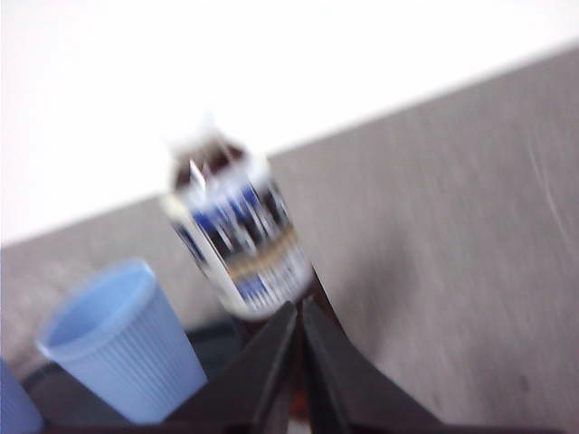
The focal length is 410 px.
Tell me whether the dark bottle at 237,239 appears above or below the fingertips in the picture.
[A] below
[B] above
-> [B] above
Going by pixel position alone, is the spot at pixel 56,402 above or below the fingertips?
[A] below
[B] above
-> [A] below
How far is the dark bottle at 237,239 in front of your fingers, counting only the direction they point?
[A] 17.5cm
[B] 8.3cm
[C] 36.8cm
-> [B] 8.3cm
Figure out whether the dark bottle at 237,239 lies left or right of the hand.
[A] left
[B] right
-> [A] left
